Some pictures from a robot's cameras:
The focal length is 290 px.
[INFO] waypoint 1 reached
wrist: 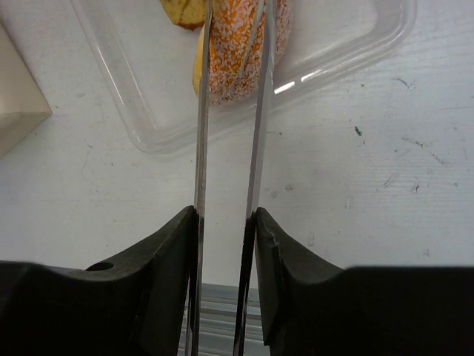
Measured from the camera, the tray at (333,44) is 22.0cm away.
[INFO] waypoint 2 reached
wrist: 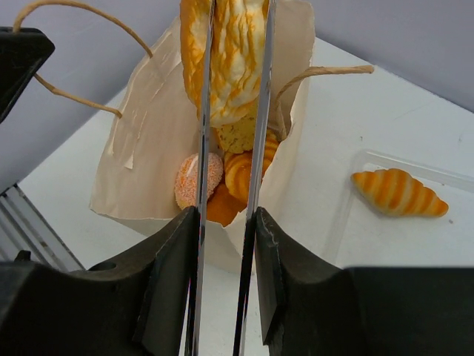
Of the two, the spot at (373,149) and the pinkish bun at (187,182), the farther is the spot at (373,149).
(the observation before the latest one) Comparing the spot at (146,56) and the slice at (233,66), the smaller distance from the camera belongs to the slice at (233,66).
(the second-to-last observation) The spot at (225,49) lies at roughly 17.8cm from the camera.
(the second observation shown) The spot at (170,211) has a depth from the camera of 43.1cm.
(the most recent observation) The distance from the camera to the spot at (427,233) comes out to 48.0cm.
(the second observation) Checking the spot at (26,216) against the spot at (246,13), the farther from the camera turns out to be the spot at (26,216).
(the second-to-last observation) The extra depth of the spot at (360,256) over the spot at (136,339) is 18.6cm.
